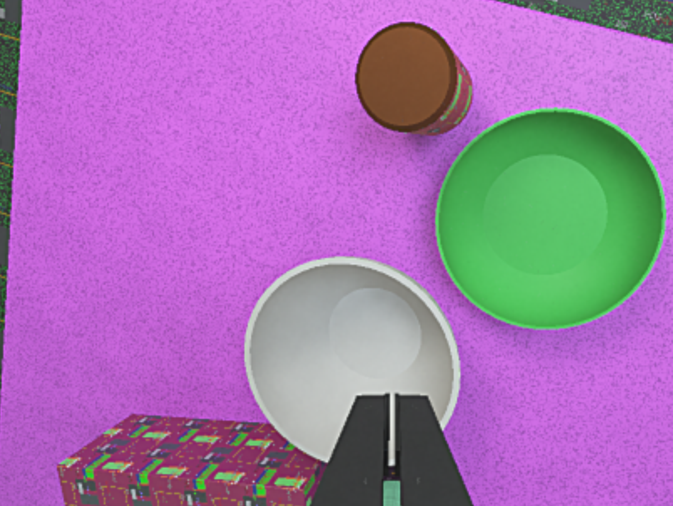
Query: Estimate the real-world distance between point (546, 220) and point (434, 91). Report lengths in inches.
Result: 6.7
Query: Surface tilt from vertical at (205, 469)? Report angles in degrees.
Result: 0
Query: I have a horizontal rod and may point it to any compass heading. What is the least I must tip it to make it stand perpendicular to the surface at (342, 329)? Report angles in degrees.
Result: 90
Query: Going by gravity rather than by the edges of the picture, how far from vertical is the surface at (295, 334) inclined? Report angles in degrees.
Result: 31
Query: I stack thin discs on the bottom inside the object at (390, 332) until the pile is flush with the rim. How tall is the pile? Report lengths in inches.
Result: 3.3
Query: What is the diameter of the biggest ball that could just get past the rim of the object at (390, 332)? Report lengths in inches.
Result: 6.7
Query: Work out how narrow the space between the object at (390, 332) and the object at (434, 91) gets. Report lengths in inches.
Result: 3.8
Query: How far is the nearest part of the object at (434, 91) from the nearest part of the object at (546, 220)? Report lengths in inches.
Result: 0.8
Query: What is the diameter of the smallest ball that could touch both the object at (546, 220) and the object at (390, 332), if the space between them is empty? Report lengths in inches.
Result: 0.8
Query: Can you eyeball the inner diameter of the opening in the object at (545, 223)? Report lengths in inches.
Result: 6.4
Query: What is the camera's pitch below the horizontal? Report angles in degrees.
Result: 68
